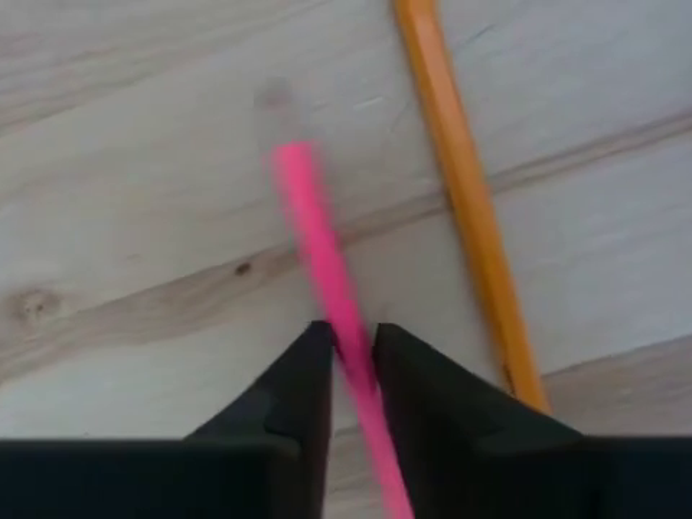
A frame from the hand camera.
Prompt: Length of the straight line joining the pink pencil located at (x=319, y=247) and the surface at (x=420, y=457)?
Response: roughly 46 millimetres

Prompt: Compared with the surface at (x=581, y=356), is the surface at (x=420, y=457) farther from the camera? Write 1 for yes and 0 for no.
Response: 0

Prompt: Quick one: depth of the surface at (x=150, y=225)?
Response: roughly 103 millimetres

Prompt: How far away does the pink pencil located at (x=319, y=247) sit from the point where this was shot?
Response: roughly 101 millimetres

